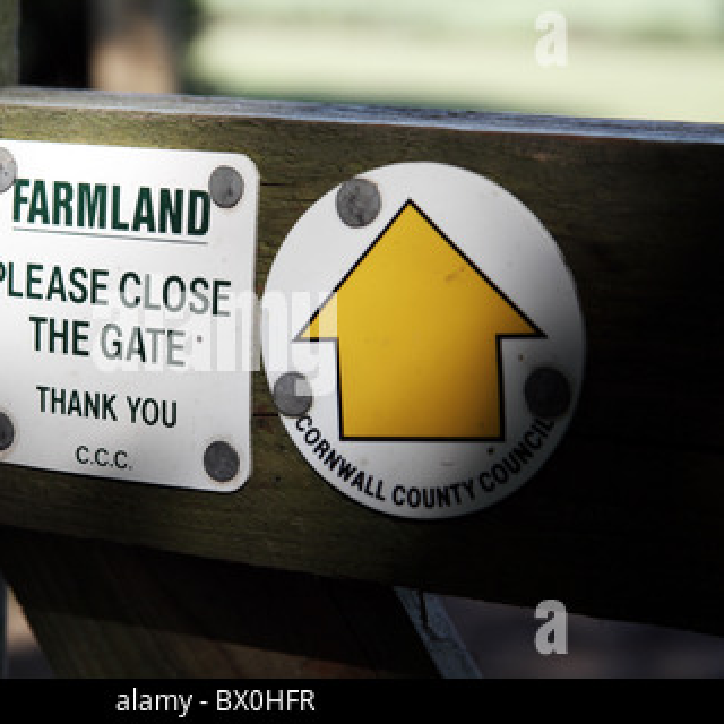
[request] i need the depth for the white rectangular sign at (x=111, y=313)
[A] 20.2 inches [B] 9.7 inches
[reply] [A]
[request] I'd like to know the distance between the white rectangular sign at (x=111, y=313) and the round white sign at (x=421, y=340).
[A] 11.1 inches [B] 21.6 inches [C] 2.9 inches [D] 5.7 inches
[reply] [C]
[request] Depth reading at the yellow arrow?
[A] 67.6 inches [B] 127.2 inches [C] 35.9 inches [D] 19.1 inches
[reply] [D]
